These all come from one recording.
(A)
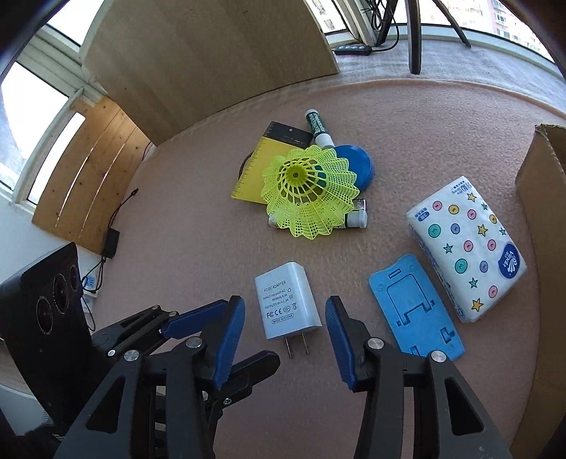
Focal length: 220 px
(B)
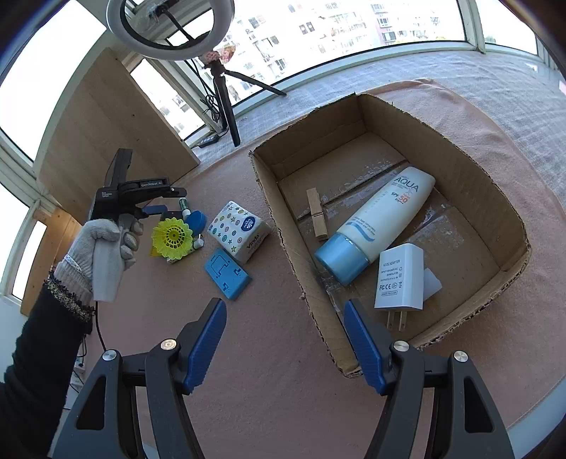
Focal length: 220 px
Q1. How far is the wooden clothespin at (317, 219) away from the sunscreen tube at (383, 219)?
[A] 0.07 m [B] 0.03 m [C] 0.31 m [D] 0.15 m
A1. A

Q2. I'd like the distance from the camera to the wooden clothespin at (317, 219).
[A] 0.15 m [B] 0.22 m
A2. B

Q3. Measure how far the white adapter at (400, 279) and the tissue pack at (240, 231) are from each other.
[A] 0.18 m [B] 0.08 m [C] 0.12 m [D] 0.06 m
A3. A

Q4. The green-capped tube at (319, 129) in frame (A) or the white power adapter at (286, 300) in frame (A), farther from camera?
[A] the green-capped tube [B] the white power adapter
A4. A

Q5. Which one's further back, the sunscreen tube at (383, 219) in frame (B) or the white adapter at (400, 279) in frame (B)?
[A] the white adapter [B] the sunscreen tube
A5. B

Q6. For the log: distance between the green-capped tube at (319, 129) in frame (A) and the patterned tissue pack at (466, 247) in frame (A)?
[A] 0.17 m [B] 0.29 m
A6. A

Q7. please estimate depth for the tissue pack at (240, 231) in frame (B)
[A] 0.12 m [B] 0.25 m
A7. B

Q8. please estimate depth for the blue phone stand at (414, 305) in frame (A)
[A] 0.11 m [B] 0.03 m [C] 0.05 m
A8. A

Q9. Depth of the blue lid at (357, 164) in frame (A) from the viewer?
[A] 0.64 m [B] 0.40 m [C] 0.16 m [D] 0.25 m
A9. C

